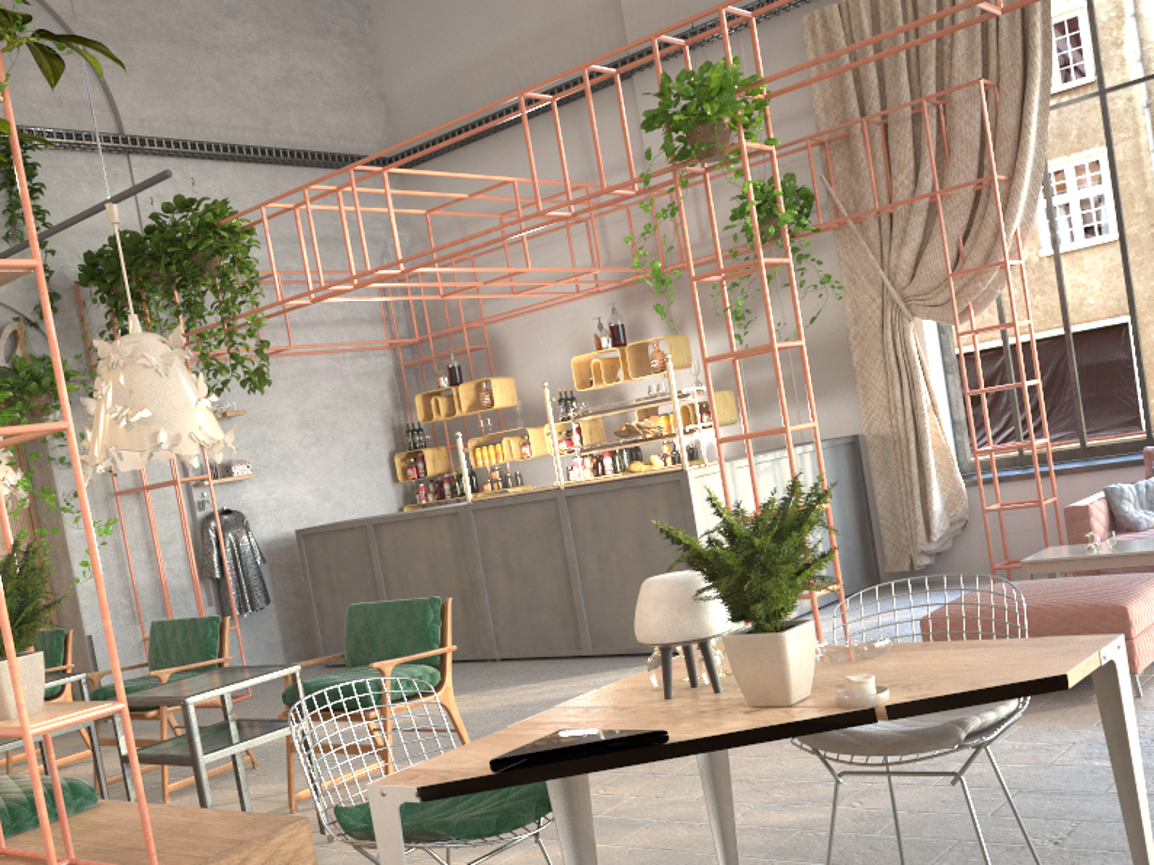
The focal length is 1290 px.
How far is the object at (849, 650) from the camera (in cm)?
336.2
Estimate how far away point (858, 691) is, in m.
2.79
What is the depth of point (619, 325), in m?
10.95
